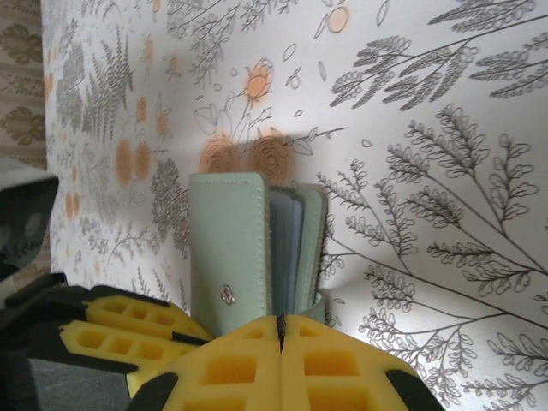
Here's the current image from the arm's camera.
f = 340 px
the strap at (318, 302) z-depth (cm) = 13.1
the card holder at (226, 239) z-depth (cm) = 15.2
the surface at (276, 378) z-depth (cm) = 6.1
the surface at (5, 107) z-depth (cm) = 57.3
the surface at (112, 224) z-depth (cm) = 32.0
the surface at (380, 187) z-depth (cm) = 11.5
